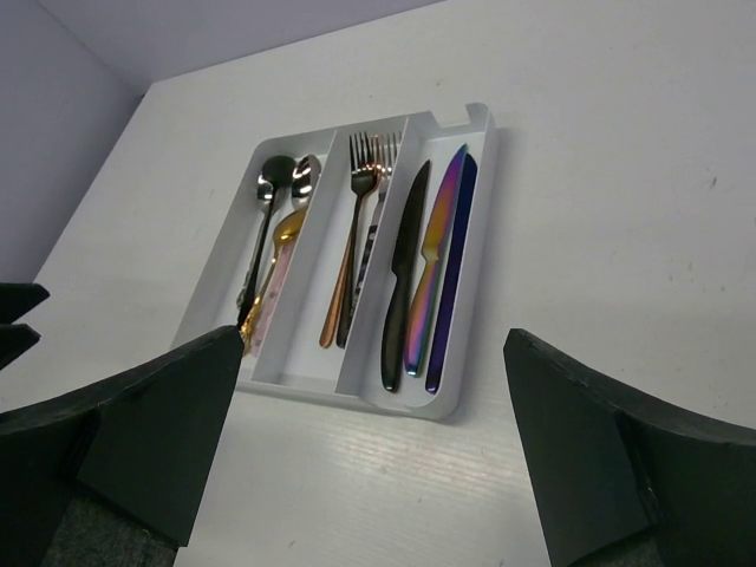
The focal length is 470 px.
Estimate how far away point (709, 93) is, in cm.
34.7
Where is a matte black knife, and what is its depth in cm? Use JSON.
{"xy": [408, 236], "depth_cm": 39.3}
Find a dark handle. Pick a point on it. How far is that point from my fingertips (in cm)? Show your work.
Where the fingertips would meet: at (370, 339), depth ≈ 14.9 cm
Dark handle: at (395, 327), depth ≈ 35.7 cm
Ahead = object depth - fingertip depth = 35.7 - 14.9 = 20.8 cm
Right of the fingertips ≈ 1.1 cm
Down from the fingertips ≈ 1.8 cm
Straight-line distance = √(ahead² + right² + down²) = √(20.8² + 1.1² + 1.8²) = 20.9 cm
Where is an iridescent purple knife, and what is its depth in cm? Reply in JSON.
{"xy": [437, 233], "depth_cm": 38.4}
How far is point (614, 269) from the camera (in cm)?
31.5
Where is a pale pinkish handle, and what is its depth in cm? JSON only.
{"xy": [281, 265], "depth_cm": 43.9}
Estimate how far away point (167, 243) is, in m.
0.557
